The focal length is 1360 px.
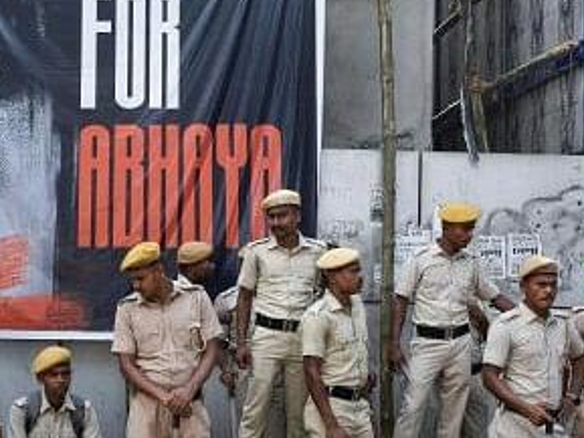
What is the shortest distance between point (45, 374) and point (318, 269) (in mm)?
1813

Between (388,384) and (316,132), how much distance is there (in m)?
1.83

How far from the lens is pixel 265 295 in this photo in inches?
339

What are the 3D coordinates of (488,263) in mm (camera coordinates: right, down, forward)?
(1400, 317, 9860)

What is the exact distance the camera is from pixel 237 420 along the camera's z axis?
360 inches

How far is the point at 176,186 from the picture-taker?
375 inches

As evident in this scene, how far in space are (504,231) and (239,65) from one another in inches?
88.3

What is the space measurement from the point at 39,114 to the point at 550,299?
12.3 ft

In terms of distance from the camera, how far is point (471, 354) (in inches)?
355

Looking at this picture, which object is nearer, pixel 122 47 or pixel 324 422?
pixel 324 422

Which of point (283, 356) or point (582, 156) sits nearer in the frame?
point (283, 356)

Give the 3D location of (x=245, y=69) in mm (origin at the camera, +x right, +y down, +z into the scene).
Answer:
(-330, -1061, 9653)

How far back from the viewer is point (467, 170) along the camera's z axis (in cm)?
992

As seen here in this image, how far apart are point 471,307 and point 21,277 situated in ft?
10.1

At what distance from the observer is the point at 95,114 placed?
955 centimetres

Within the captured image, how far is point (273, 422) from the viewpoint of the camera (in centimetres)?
878

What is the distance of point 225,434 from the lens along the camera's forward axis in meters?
9.70

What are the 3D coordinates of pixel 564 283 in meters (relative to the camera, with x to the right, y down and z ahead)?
(1.96, 0.47, 9.97)

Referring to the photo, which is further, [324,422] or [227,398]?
[227,398]

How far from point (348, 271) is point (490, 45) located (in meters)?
6.02

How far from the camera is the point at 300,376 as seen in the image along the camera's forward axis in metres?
8.54
